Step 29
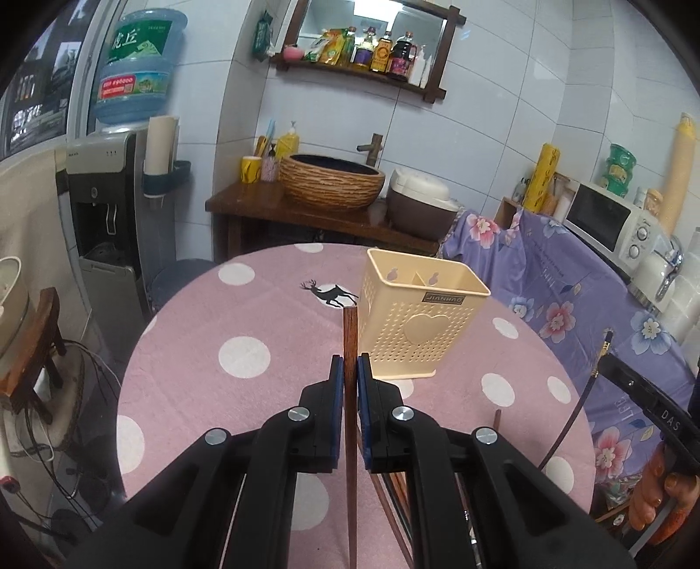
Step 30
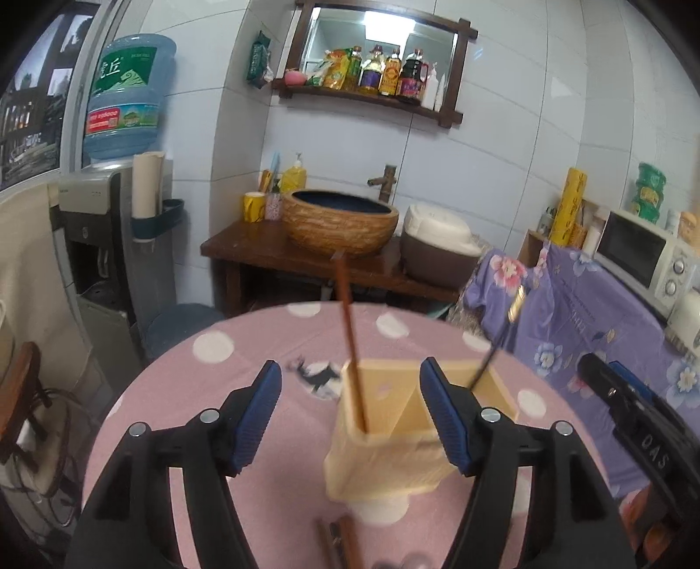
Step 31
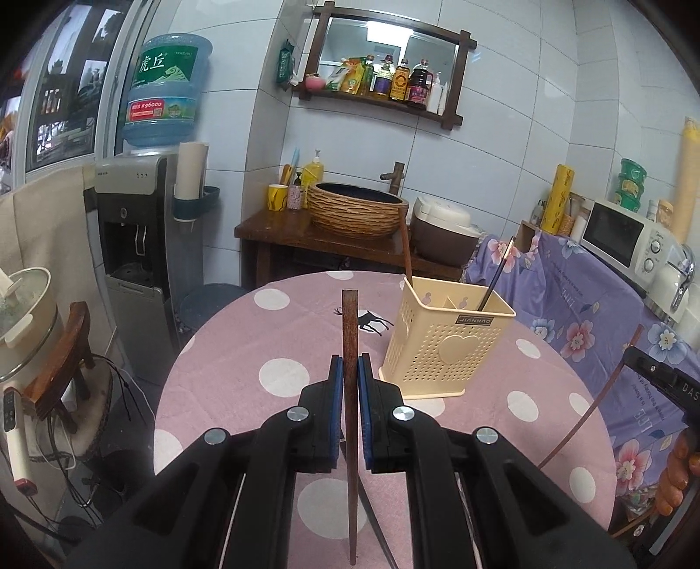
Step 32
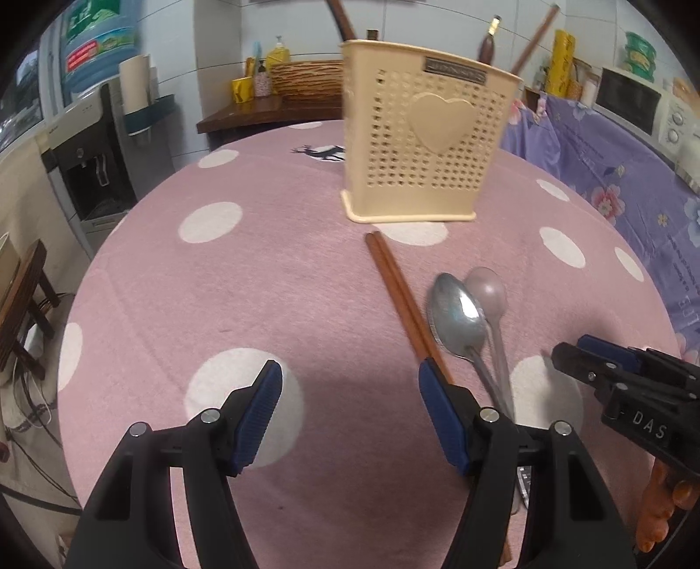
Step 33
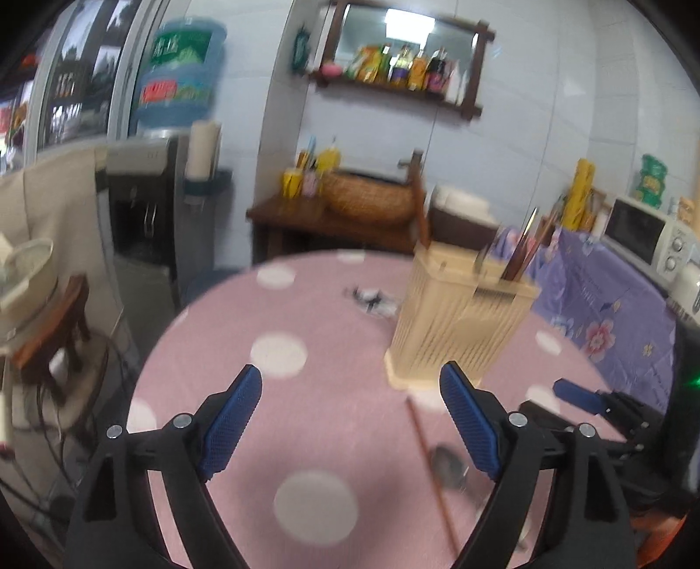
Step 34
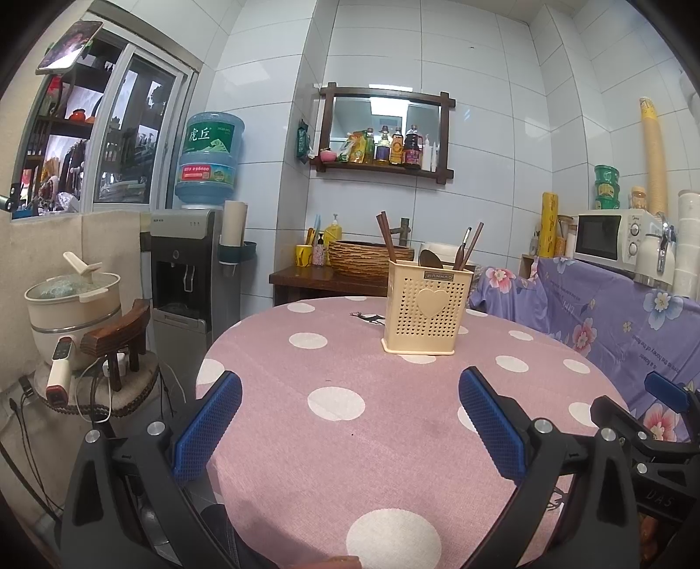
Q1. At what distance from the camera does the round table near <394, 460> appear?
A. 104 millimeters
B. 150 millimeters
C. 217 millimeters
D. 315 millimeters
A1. C.

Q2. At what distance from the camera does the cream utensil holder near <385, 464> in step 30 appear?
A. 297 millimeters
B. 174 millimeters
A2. B.

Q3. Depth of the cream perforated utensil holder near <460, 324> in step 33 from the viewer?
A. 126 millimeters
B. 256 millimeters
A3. B.

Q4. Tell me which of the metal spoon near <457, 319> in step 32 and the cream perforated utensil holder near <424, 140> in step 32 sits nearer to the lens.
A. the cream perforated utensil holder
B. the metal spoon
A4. B.

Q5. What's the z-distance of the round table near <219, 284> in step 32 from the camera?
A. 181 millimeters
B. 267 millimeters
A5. A.

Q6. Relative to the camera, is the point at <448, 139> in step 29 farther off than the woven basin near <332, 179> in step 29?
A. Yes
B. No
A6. A.

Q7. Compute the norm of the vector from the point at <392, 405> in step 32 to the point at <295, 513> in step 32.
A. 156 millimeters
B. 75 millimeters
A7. B.

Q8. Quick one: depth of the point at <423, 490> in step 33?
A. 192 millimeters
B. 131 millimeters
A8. A.

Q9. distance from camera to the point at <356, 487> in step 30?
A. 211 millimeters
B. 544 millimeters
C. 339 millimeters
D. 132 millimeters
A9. A.

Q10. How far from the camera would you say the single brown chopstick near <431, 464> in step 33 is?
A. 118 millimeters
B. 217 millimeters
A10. B.

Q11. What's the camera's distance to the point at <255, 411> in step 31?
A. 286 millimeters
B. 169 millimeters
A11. A.

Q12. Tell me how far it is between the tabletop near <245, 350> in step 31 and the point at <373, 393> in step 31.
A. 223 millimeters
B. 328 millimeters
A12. B.

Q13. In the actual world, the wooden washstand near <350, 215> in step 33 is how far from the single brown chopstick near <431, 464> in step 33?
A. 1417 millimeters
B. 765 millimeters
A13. B.

